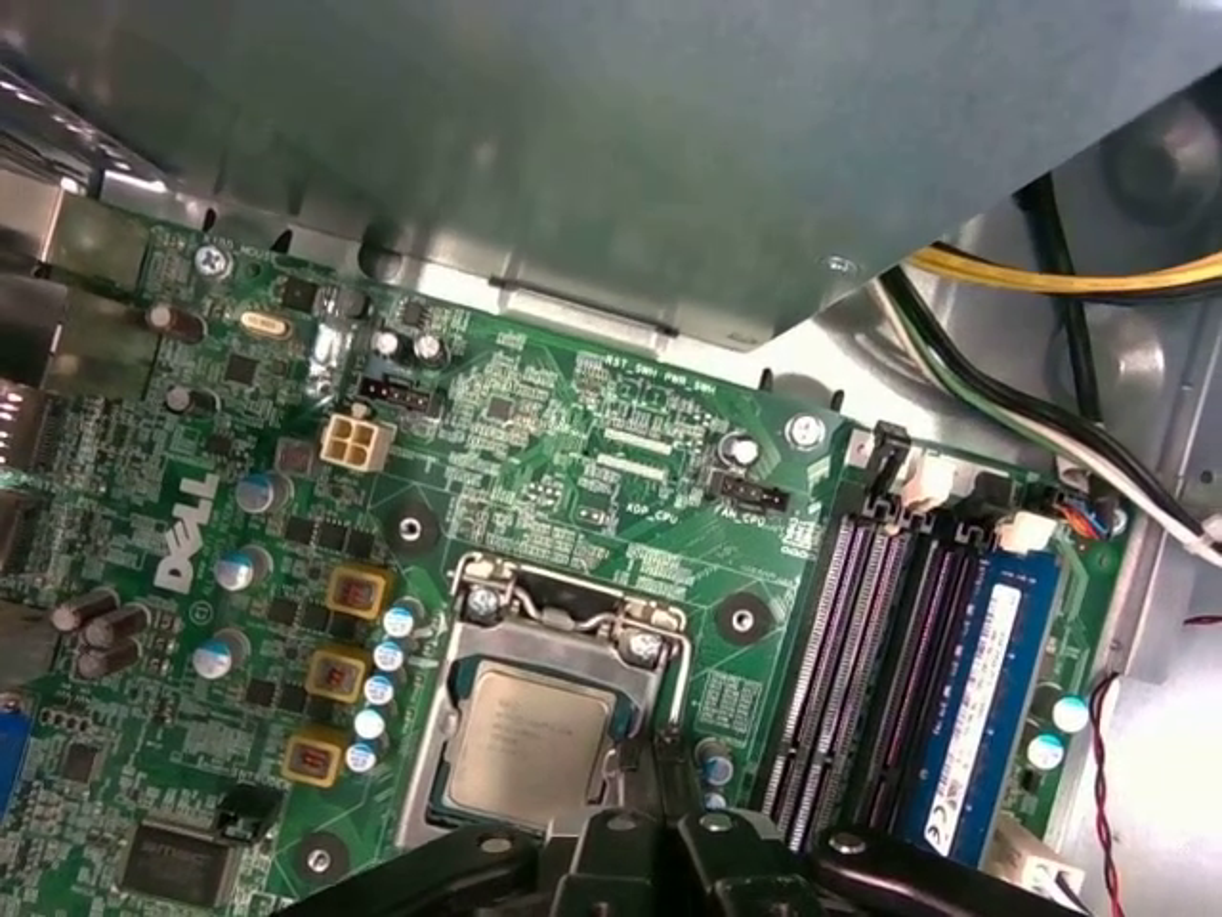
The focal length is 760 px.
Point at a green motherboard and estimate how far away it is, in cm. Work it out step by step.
Pixel: (260, 524)
Opposite edges: (22, 551), (769, 760)
Span in pixels = sqrt((769 - 22)^2 + (760 - 551)^2) = 776 px
Physical span: about 16.9 cm
Distance from the camera = focal length * physical span / span in pixels = 760 * 16.9 / 776 = 16.6 cm
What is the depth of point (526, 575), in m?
0.166
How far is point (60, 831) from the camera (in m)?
0.162
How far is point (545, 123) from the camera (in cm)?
8.1
